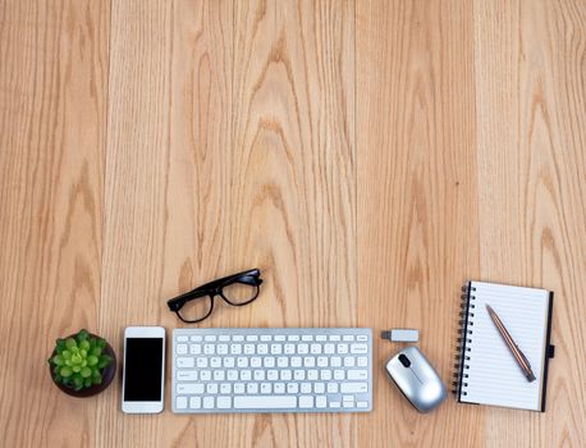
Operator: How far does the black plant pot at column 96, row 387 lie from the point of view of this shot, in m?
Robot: 1.394 m.
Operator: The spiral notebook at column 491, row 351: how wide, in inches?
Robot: 5.4 in.
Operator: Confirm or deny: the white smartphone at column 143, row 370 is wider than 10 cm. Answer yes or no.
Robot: No.
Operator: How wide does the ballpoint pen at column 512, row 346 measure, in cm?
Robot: 1.2 cm.
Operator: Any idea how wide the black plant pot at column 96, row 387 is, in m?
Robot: 0.089 m.
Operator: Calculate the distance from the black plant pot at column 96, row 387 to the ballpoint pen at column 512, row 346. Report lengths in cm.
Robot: 59.2 cm.
